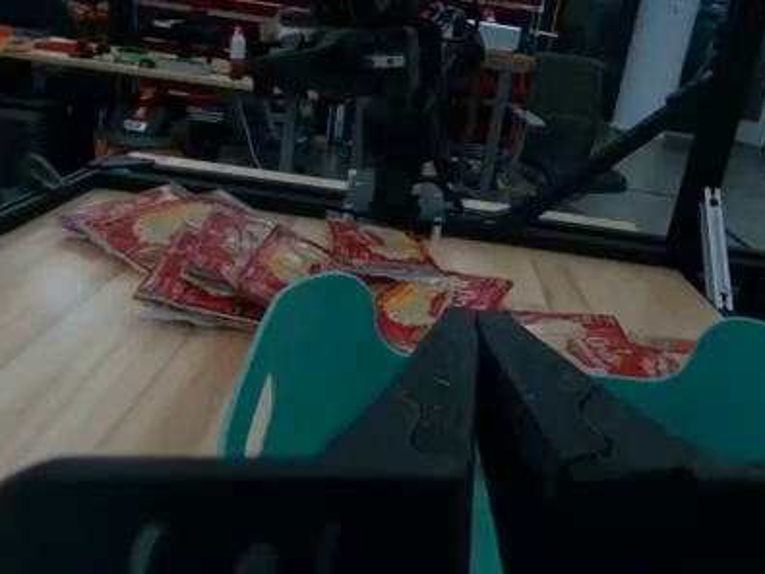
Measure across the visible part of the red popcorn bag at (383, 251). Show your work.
Actual size ≈ 10.6 cm
Edge pixels: (332, 243), (433, 260)
Size in the image = √((433 − 332)² + (260 − 243)²) = 102 px
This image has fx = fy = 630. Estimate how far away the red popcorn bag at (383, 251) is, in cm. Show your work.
Depth = focal length × actual size / size in the image = 630 × 10.6 / 102 = 65.5 cm
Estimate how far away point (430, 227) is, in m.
0.767
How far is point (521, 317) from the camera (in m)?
0.576
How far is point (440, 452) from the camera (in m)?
0.060
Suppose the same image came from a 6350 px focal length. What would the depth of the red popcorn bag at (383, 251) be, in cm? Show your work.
Depth = focal length × actual size / size in the image = 6350 × 10.6 / 102 = 659.9 cm
